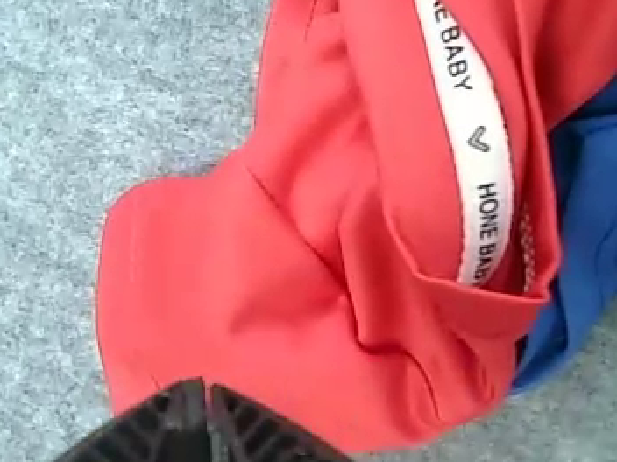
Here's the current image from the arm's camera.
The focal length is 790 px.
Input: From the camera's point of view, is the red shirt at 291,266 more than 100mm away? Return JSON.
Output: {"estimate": true}
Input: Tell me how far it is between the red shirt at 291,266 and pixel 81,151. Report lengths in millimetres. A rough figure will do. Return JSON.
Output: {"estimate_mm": 83}
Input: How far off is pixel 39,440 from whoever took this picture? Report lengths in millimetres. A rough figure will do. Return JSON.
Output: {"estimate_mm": 237}
